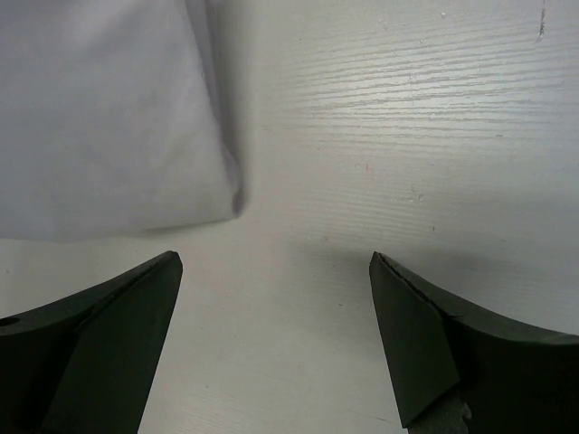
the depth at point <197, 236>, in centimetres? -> roughly 31.8 centimetres
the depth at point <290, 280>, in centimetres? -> roughly 28.5 centimetres
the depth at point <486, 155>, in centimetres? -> roughly 21.2 centimetres
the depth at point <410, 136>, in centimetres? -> roughly 22.8 centimetres
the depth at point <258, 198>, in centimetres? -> roughly 28.5 centimetres
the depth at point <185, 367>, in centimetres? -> roughly 35.5 centimetres
